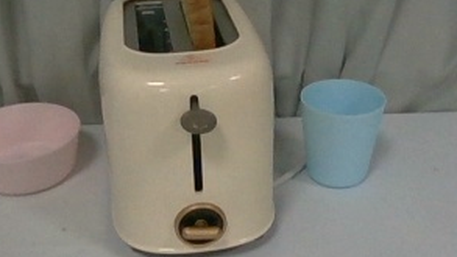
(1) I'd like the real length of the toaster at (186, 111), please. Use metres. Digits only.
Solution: 0.200
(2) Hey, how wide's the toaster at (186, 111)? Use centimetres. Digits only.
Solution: 12.4
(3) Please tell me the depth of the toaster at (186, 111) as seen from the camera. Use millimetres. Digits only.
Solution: 427
